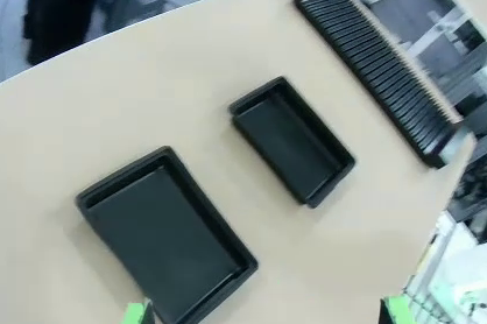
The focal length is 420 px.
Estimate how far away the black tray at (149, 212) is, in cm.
47.6
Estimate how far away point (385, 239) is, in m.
0.671
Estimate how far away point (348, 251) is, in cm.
62.3
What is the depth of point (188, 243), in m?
0.497
